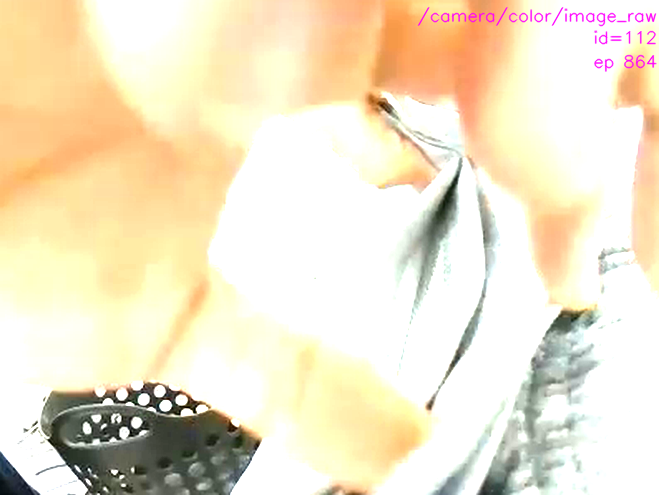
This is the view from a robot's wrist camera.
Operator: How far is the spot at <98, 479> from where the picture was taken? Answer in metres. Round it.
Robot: About 0.5 m
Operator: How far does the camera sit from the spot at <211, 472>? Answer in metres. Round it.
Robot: About 0.5 m
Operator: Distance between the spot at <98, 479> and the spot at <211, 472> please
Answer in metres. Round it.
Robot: About 0.1 m
